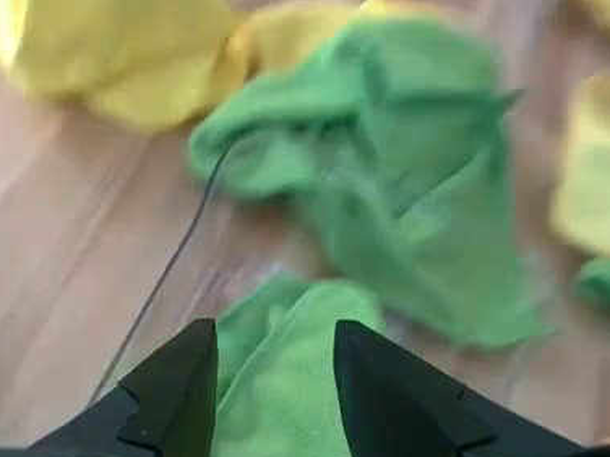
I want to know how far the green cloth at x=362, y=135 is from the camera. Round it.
35 cm

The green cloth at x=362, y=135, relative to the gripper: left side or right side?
right

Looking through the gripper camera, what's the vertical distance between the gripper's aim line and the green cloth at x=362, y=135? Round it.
up 1 cm

